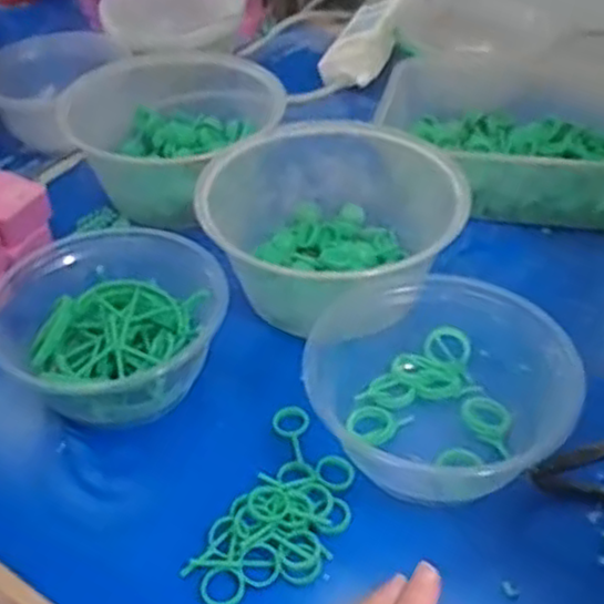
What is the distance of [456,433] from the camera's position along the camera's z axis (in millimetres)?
423

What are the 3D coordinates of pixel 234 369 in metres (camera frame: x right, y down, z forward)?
(-0.043, 0.043, 0.489)

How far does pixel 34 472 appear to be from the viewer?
46.8 cm

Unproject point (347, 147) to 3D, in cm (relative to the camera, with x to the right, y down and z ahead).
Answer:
(3.2, -10.9, 54.7)

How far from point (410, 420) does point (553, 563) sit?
0.100 meters

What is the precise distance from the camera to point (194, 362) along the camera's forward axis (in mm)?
458

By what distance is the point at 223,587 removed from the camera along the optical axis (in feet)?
1.206

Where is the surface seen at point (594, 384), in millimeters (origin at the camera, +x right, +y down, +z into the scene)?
(172, 48, 461)

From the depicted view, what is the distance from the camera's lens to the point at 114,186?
58.5 centimetres

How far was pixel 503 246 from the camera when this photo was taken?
55.3 cm

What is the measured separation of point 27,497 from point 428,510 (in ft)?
0.791

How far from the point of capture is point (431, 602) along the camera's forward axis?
32.0 centimetres

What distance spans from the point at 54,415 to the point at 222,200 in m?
0.177

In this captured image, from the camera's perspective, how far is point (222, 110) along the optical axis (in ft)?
2.157

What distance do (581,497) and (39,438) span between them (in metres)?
0.315

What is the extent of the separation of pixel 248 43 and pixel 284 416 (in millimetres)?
534

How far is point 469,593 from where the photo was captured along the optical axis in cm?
36.6

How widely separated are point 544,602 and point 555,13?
24.70 inches
